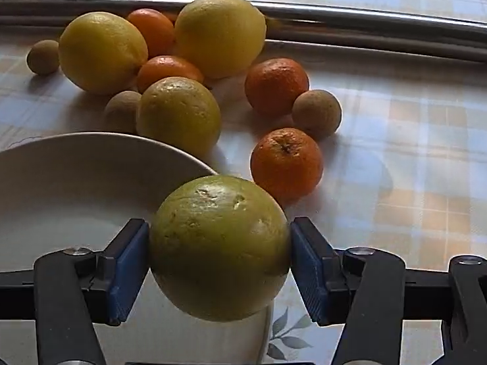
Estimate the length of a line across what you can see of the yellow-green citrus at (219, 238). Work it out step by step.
Physical span: about 4.1 cm
Edges: (219, 175), (219, 321)
Span in the image = 321 - 175 = 146 px
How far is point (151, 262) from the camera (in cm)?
12.6
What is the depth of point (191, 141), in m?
0.257
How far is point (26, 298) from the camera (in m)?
0.085
